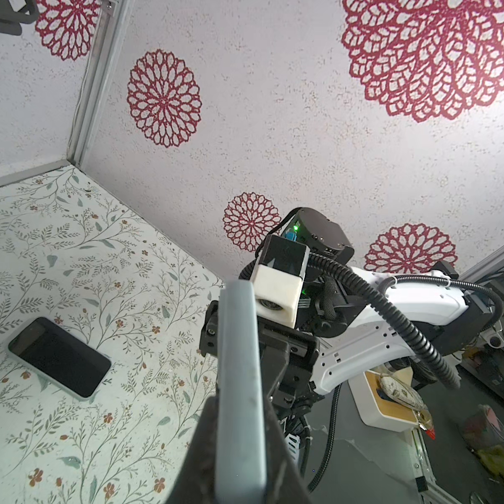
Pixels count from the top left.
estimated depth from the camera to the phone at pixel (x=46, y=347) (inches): 18.1
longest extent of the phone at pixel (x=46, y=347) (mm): 147
